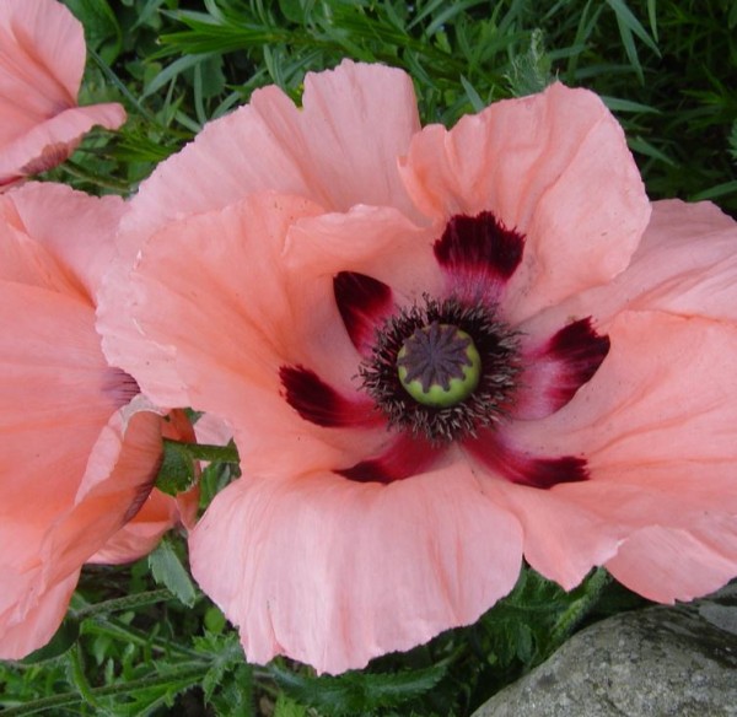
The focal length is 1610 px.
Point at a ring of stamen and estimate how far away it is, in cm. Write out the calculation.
Location: (471, 397)
Edge pixels: (362, 384), (518, 359)
Span in the image = √((518 - 362)² + (384 - 359)²) = 158 px
Actual span ≈ 4.4 cm
Depth = focal length × actual span / span in the image = 1610 × 4.4 / 158 = 44.8 cm
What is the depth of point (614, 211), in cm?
38.4
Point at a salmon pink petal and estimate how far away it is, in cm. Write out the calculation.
Location: (353, 562)
Edge pixels: (193, 572), (520, 550)
Span in the image = √((520 - 193)² + (572 - 550)²) = 328 px
Actual span ≈ 7.5 cm
Depth = focal length × actual span / span in the image = 1610 × 7.5 / 328 = 36.8 cm
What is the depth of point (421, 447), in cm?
43.8
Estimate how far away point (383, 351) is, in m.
0.45
